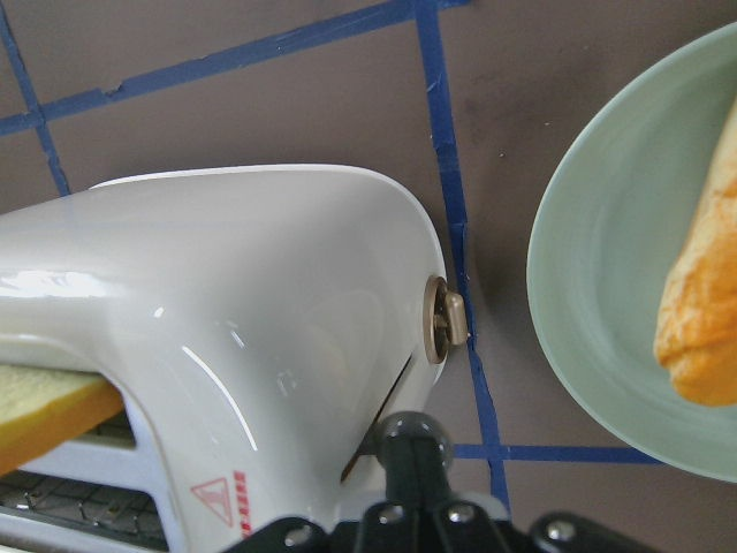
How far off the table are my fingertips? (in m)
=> 0.133 metres
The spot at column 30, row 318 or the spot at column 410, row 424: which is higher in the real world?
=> the spot at column 30, row 318
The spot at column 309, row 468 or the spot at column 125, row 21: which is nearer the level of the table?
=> the spot at column 125, row 21
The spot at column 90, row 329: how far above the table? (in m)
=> 0.161 metres
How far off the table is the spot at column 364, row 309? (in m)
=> 0.105 metres
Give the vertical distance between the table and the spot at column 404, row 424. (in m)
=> 0.130 metres
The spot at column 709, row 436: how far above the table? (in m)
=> 0.016 metres
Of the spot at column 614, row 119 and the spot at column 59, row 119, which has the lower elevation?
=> the spot at column 59, row 119
